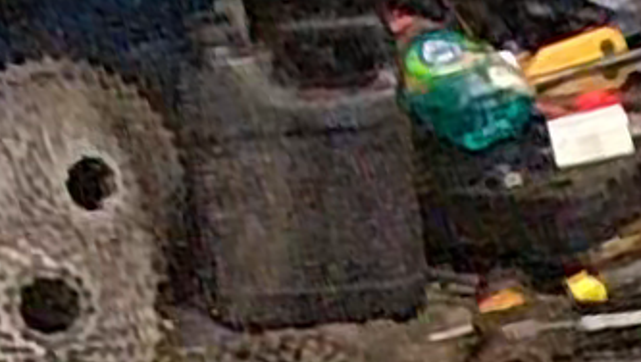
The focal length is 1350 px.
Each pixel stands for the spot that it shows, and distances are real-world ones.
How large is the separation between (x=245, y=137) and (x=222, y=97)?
0.028m

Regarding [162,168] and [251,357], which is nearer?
[251,357]

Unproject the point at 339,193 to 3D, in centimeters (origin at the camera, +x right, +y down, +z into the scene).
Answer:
(1.2, 0.8, 81.8)

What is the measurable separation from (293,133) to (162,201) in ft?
0.324

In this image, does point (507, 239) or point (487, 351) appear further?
point (507, 239)

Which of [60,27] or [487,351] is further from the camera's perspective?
[60,27]

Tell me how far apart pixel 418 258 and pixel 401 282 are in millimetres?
19

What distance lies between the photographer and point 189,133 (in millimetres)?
843

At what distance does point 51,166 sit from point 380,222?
20.0 cm

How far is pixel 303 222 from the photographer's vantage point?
0.829 m

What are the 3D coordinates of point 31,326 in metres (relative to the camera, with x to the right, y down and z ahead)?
(-0.153, 0.077, 0.718)

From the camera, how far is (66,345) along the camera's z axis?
723mm

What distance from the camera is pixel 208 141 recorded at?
0.819 meters

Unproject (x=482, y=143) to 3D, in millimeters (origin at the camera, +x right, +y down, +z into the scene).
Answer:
(110, -25, 920)

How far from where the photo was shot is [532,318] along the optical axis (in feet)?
2.392

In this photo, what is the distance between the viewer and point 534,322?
72.6 cm

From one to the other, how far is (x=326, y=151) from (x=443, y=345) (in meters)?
0.135

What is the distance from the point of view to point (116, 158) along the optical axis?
814 mm

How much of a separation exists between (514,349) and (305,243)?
172mm

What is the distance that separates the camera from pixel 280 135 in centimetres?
79.1

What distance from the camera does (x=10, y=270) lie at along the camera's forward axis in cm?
73.4
